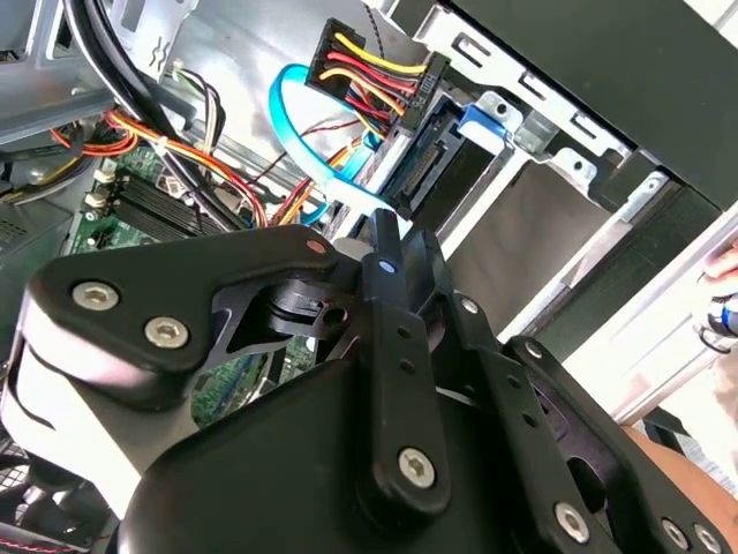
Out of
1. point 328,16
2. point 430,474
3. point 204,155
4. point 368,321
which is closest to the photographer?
point 430,474

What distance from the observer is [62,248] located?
356 millimetres

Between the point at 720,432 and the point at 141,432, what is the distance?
2.321 ft

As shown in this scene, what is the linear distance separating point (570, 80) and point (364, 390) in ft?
0.379

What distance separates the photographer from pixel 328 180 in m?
0.160

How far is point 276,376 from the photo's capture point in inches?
12.92

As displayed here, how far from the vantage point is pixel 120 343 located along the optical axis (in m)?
0.065

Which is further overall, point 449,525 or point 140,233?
point 140,233

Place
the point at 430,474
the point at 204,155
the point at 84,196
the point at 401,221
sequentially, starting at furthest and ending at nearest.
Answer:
the point at 84,196 → the point at 204,155 → the point at 401,221 → the point at 430,474

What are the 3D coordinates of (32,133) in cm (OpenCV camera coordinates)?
(-15.9, -6.7, 21.3)

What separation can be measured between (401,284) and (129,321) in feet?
0.210

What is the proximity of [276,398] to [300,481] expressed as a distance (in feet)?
0.050

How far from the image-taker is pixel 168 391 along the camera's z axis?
0.068 metres

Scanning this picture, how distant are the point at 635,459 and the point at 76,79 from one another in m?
0.290

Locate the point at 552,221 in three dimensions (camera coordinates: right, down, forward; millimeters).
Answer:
(93, -27, 229)

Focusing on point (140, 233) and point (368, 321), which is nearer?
point (368, 321)

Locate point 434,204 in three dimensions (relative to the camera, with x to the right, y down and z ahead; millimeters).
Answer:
(26, -27, 180)

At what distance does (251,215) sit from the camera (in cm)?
29.6

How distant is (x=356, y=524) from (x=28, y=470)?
36.6cm

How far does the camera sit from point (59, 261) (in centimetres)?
7.2

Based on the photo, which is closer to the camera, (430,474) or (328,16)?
(430,474)

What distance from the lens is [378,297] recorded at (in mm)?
103

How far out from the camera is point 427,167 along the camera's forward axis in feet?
0.570
